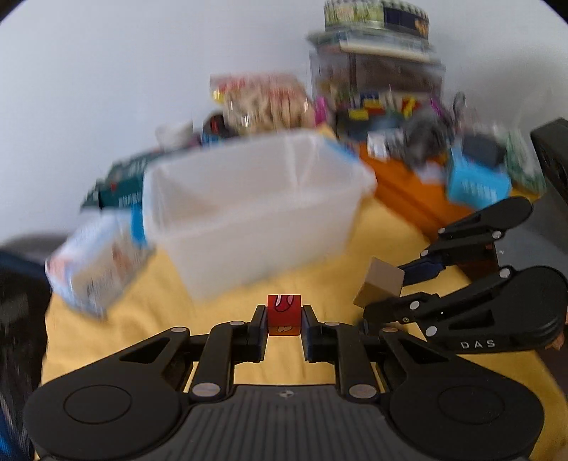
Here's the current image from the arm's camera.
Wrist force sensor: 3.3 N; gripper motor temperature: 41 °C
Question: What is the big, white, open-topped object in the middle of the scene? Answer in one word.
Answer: Bin

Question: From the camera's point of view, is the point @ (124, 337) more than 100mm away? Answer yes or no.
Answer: Yes

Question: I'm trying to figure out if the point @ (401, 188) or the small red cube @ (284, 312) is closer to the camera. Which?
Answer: The small red cube

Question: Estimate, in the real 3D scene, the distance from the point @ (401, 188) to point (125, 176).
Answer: 589mm

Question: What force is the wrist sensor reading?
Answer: The wrist force sensor is reading 3.3 N.

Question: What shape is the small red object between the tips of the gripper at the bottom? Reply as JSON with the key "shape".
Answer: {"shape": "cube"}

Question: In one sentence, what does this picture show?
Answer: A black robot gripper is in front of a cluttered yellow-tan surface with a large white bin on it, while another black robotic gripper reaches in from the right.

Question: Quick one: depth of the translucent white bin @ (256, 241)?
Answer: 301mm

